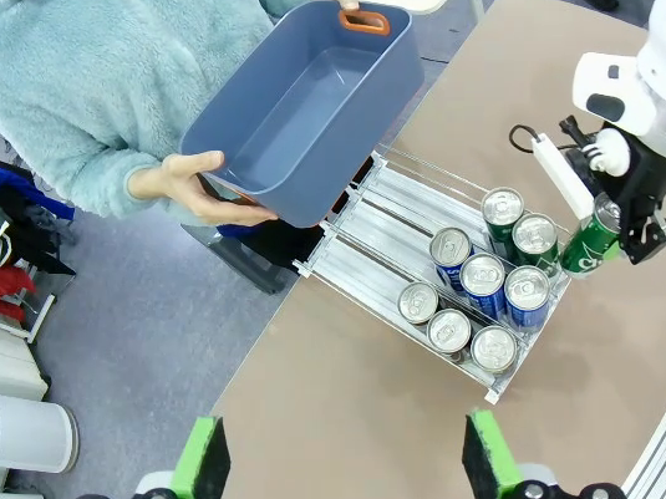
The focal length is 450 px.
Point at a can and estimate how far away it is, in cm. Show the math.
Pixel: (482, 270)
Edges: (462, 286), (502, 286)
Size in the image = 502 - 462 = 40 px
True size ≈ 4.6 cm
Depth = focal length * true size / size in the image = 450 * 4.6 / 40 = 51.8 cm
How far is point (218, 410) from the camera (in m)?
0.735
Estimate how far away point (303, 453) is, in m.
0.657
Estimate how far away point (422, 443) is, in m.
0.597
